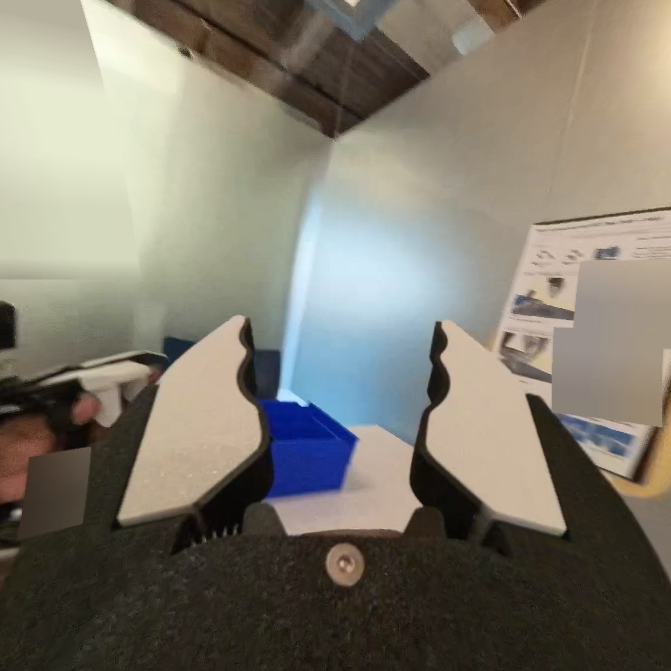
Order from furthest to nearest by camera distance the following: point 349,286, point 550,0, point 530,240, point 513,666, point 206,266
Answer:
1. point 206,266
2. point 349,286
3. point 550,0
4. point 530,240
5. point 513,666

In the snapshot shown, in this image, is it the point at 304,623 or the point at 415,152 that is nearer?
the point at 304,623

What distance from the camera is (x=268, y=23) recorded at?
2397 millimetres

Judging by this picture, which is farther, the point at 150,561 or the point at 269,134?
the point at 269,134

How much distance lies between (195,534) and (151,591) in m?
0.018

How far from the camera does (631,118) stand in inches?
22.83

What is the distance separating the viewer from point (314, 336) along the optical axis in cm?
146.3

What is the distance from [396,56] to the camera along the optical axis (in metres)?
1.603

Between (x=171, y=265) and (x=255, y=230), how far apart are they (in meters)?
0.394

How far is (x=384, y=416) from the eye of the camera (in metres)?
1.022

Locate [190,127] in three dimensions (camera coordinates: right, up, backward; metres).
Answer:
(-0.559, 0.802, -1.270)

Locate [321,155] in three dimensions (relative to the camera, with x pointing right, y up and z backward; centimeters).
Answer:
(-6.3, 85.2, -154.0)

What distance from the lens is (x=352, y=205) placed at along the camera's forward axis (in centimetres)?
132.8

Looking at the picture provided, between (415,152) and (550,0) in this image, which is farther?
(415,152)

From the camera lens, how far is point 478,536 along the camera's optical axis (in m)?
0.063

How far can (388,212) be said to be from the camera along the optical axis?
112.4 cm

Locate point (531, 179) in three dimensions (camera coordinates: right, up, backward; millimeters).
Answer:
(442, 349, -720)

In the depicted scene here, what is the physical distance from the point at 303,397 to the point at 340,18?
5.595 ft

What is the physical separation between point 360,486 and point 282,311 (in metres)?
1.142

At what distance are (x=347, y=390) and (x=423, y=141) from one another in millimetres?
874

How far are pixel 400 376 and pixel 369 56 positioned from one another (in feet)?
9.405

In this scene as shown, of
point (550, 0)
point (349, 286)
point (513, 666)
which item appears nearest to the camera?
point (513, 666)

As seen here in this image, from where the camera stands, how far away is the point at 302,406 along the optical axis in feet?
2.455
